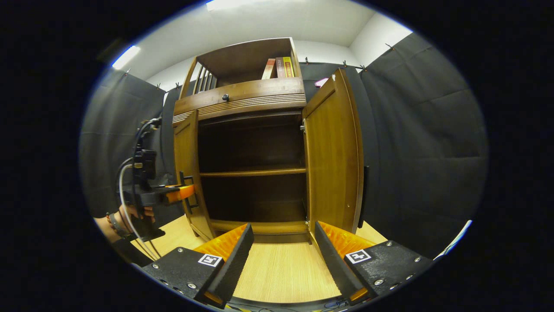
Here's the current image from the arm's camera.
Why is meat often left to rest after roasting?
Resting helps the meat retain its juices when it is cut.

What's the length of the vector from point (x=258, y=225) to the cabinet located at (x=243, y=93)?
About 0.657 m apart.

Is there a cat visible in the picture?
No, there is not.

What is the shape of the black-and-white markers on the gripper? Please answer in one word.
Square

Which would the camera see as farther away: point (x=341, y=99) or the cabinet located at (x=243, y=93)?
The cabinet located at (x=243, y=93) is more distant.

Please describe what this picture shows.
A fisheye view shows a wooden cabinet with its doors open, standing on a light wooden surface in front of dark curtains, with gripper jaws in the foreground and another robotic device at the left.

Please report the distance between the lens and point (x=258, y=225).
Point (x=258, y=225) sits about 0.575 m away.

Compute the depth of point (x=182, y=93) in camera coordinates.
Estimated at 0.534 m.

